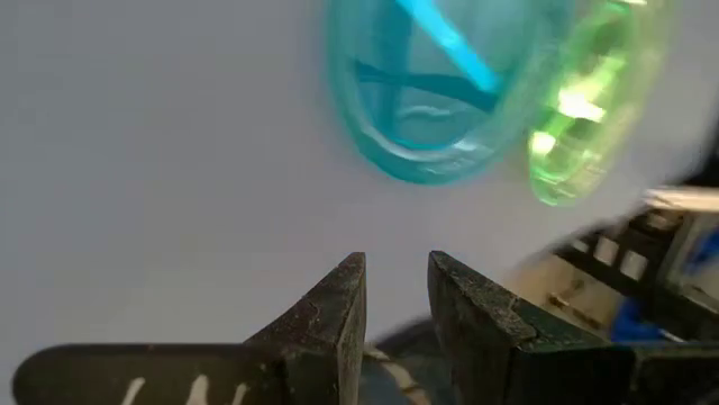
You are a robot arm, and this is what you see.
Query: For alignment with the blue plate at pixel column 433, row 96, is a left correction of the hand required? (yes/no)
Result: No
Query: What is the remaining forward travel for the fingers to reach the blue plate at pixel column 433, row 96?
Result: 101mm
